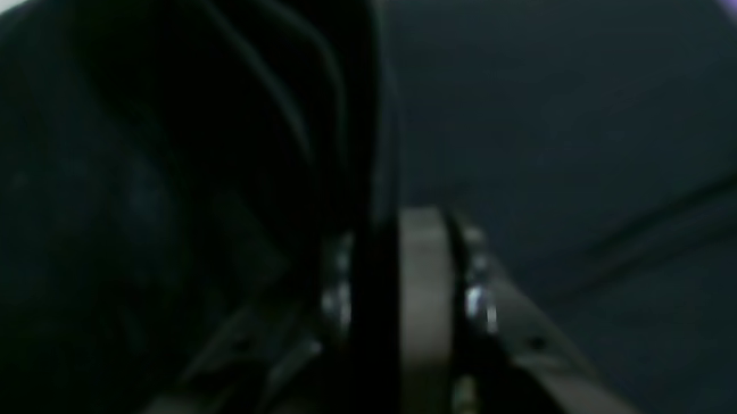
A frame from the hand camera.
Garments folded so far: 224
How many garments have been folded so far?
224 garments
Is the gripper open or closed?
The gripper looks closed, or nearly so, though the view is dark and blurry.
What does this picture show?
A dark, blurry close-up shows what looks like black and dark navy fabric, with shiny grey and black gripper parts at the bottom.
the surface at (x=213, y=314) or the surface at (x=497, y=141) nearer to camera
surface at (x=213, y=314)
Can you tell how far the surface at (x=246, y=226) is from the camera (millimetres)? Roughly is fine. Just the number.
162
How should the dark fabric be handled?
Grip it gently without pulling hard
